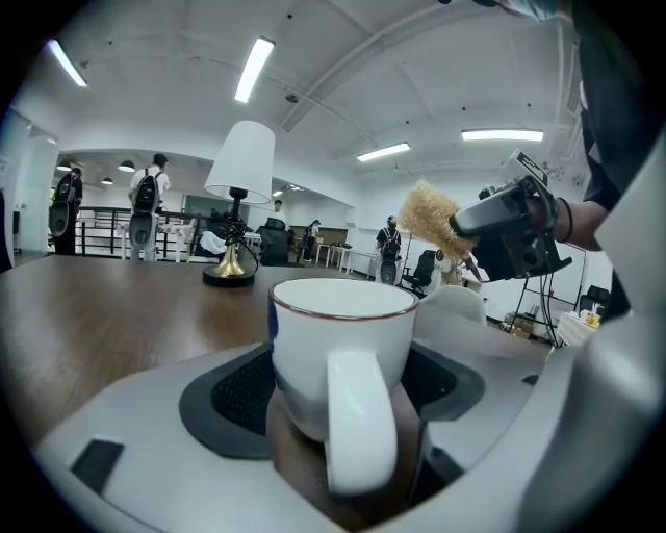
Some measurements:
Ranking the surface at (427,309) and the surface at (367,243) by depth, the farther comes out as the surface at (367,243).
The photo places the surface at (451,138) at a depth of 219 cm.
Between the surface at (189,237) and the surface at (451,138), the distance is 533 cm.
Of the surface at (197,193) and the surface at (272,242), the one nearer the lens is the surface at (272,242).
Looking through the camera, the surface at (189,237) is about 224 cm away.
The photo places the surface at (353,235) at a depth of 520 cm.
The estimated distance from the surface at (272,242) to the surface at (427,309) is 226 cm.
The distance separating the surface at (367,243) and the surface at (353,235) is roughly 63 cm.
